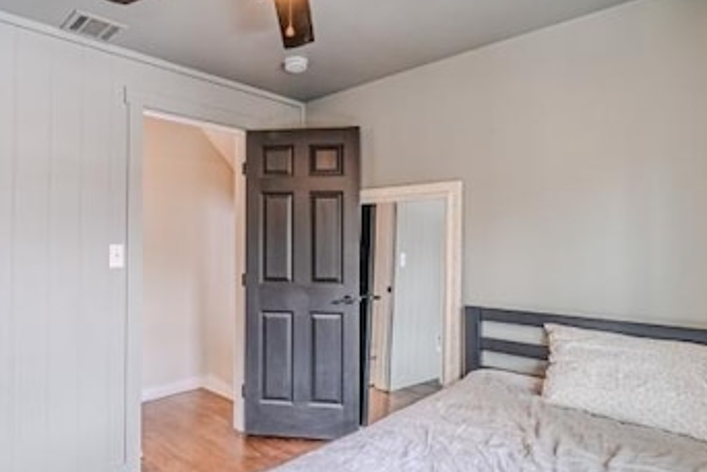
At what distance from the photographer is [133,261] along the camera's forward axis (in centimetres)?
268

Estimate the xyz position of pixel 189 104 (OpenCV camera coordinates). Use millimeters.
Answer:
(-1041, -815, 2964)

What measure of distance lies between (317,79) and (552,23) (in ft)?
4.58

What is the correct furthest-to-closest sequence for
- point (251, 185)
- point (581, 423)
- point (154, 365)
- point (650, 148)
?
point (154, 365) > point (251, 185) > point (650, 148) > point (581, 423)

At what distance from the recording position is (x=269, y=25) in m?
2.44

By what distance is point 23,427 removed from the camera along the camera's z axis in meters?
2.20

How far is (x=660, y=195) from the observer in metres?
2.43

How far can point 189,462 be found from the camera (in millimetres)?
2874

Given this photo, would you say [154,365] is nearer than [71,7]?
No

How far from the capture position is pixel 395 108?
3.35 meters

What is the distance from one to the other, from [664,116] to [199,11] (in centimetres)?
213

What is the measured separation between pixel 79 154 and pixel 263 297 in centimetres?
148

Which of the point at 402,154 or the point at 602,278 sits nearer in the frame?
the point at 602,278

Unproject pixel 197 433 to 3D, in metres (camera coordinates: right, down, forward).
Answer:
(-1.09, 1.35, 3.29)

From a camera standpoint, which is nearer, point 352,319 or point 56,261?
point 56,261

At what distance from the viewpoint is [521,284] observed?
9.20 feet

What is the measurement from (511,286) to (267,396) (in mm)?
1682

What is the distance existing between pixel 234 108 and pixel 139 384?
6.06ft

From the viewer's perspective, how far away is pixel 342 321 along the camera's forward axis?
3316 millimetres

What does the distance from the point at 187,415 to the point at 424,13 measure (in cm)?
311

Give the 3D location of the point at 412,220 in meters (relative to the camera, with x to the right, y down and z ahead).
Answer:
(0.35, -0.11, 3.47)

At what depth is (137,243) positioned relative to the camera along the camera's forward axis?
269 cm

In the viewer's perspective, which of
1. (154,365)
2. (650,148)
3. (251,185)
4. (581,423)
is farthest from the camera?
(154,365)
